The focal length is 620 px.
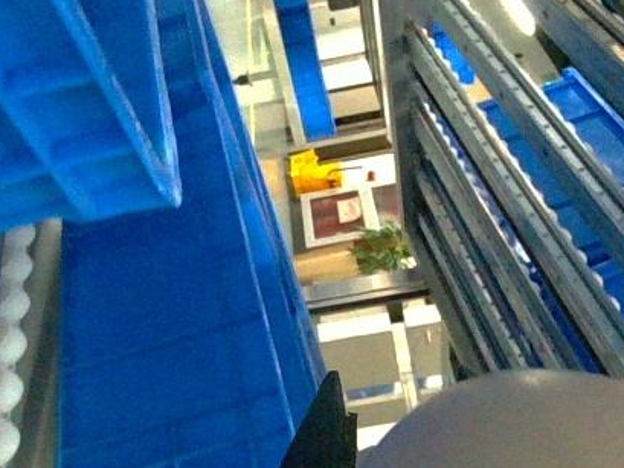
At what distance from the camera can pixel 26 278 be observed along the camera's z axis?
0.468 meters

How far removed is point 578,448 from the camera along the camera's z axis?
2.48 inches

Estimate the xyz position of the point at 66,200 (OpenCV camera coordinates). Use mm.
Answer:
(-77, -11, 197)

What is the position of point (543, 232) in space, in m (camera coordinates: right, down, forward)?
(0.291, -0.002, 0.761)

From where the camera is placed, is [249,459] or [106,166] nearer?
[106,166]

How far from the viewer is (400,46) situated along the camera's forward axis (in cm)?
104.1

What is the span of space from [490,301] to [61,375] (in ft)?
2.599

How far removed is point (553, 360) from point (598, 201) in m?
0.353

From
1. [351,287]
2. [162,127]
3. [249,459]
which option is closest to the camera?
[162,127]

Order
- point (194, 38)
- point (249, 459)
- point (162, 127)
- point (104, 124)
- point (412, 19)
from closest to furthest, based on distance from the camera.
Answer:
1. point (104, 124)
2. point (162, 127)
3. point (249, 459)
4. point (194, 38)
5. point (412, 19)

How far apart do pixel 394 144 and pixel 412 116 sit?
68 millimetres

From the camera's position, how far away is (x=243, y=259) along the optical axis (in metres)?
0.489

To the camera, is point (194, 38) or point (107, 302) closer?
point (107, 302)

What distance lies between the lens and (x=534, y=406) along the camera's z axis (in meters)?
0.068

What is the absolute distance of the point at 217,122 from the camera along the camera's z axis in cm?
61.1

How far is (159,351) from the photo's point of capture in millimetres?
445

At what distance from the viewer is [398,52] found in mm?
1047

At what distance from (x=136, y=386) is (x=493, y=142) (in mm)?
617

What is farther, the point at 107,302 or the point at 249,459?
the point at 107,302

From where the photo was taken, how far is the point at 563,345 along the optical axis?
0.839m

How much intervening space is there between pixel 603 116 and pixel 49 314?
1.003 meters

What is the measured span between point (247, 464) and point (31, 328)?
0.626 feet

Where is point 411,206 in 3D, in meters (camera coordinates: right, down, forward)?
(0.216, -0.060, 1.329)
